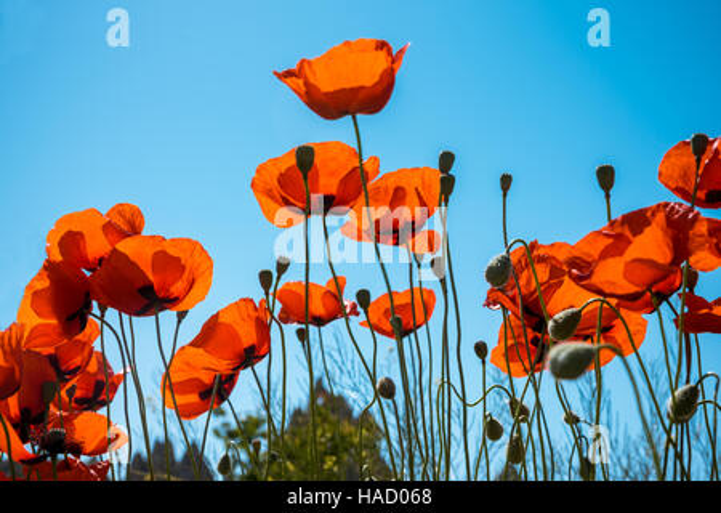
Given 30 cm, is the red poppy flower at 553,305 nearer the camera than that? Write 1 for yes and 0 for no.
0
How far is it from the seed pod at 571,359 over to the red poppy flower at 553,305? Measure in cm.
roughly 19.8 cm
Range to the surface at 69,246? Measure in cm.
roughly 60.8 cm
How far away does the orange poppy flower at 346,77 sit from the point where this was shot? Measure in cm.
roughly 59.0 cm
